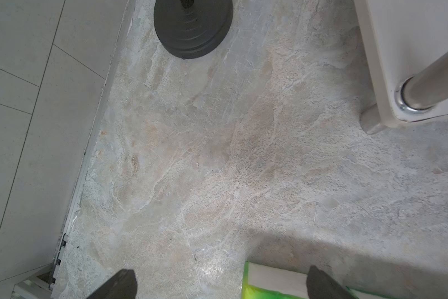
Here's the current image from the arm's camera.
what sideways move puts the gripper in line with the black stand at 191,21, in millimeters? Approximately 41 millimeters left.
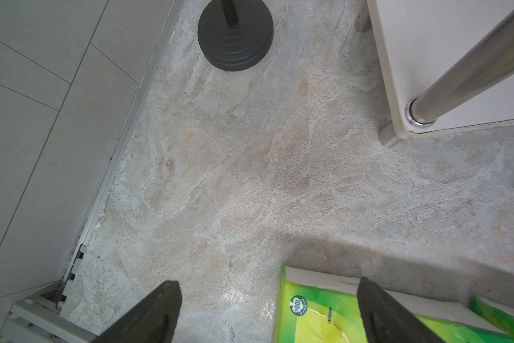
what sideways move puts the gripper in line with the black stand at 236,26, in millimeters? Approximately 48 millimeters left.
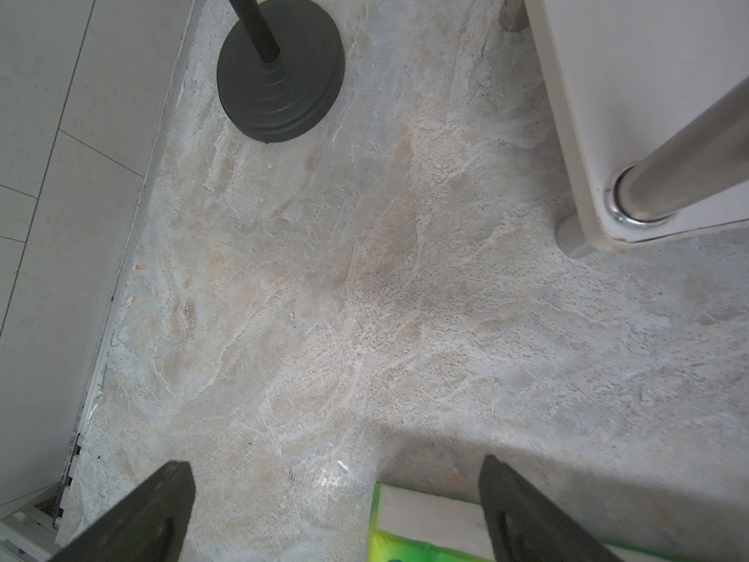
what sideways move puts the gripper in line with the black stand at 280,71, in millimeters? Approximately 47 millimeters left.
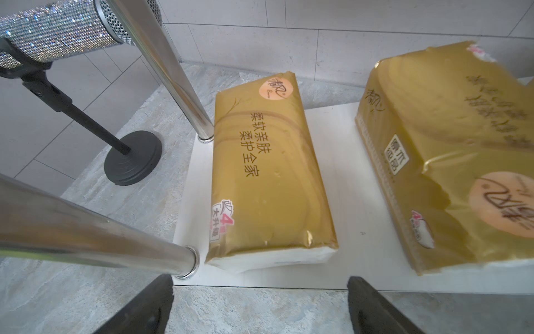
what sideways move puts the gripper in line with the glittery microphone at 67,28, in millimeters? Approximately 189 millimeters left.
